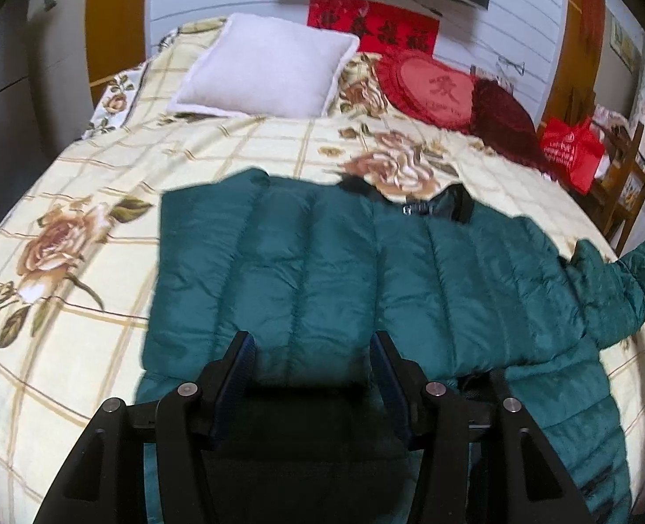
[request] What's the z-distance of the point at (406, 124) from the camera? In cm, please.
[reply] Around 73.5 cm.
